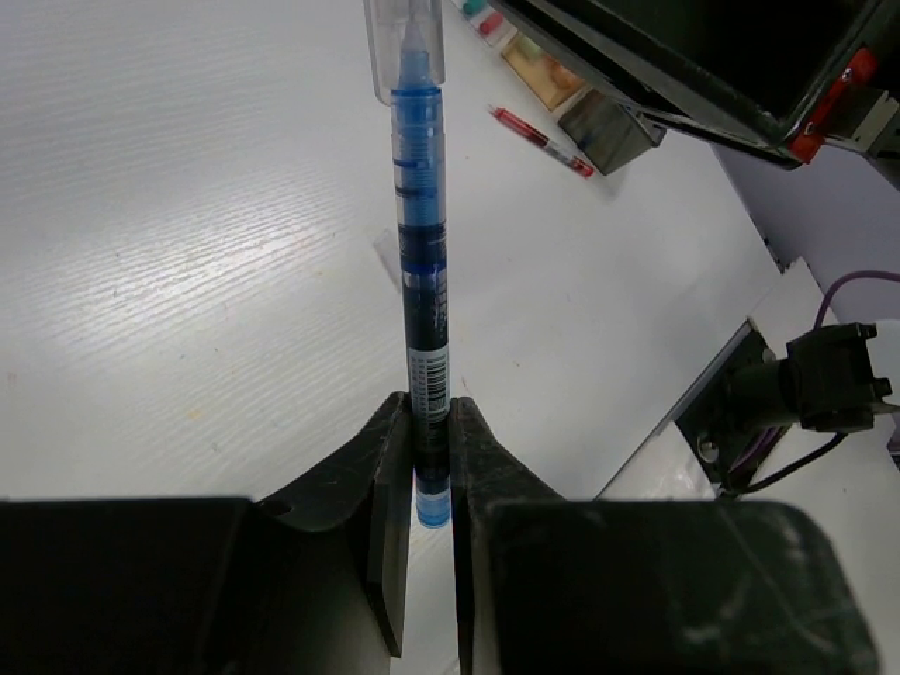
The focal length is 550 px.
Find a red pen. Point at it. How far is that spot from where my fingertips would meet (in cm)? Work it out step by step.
Where the fingertips would meet: pixel (432, 405), depth ≈ 14.9 cm
Red pen: pixel (501, 113), depth ≈ 48.0 cm
Ahead = object depth - fingertip depth = 48.0 - 14.9 = 33.1 cm
Right of the fingertips ≈ 4.7 cm
Down from the fingertips ≈ -22.0 cm
Total distance = sqrt(ahead^2 + right^2 + down^2) = sqrt(33.1^2 + 4.7^2 + (-22.0)^2) = 40.0 cm
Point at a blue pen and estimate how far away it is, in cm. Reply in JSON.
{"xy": [404, 27], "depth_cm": 9.1}
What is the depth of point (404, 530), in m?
0.120
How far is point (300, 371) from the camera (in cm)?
33.0
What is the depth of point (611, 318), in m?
0.493
